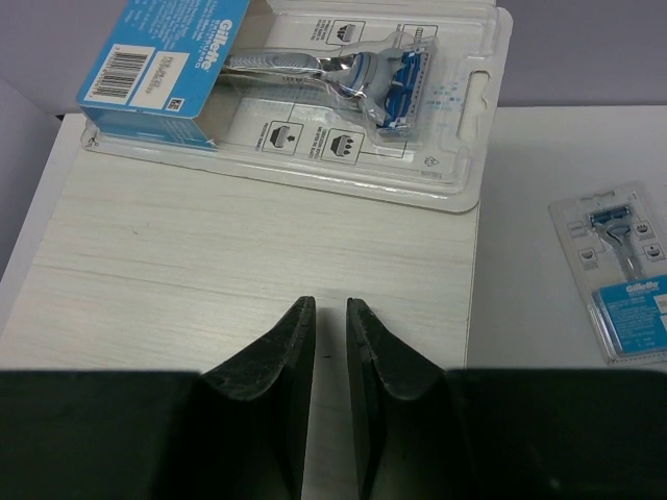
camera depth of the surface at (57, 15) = 51 centimetres
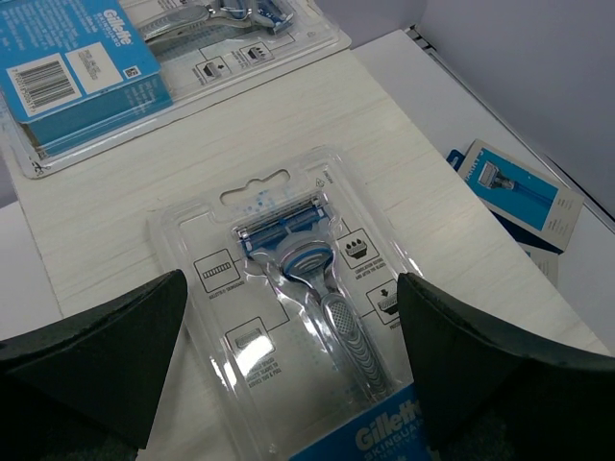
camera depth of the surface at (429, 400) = 11 centimetres
